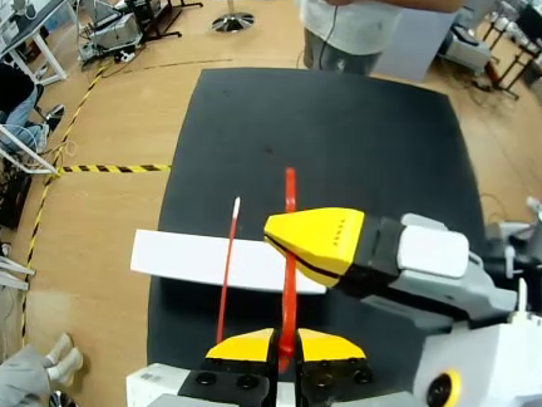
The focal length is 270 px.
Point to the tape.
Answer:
[289,209]

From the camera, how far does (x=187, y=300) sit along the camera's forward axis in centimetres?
42.8

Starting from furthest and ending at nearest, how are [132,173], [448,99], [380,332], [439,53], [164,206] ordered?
[439,53] > [132,173] > [448,99] > [164,206] > [380,332]

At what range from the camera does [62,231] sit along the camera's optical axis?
4.282ft

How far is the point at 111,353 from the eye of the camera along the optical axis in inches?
41.42

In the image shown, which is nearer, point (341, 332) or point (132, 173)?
point (341, 332)

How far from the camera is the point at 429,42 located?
126.1cm

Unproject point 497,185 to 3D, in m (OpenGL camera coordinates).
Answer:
(1.541, 0.150, -1.332)

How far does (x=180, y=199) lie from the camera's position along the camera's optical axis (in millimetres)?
495

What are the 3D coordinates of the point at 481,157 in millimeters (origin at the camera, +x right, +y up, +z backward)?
(1449, 344, -1408)

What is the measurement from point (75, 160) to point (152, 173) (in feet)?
2.37

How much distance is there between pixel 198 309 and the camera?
422 millimetres

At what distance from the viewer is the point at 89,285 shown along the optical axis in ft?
3.89

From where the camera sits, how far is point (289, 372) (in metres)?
0.38

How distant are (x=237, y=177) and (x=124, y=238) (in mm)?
1085

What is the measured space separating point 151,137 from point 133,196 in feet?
1.29

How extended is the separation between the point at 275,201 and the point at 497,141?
2.05 metres

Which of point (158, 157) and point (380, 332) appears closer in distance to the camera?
point (380, 332)
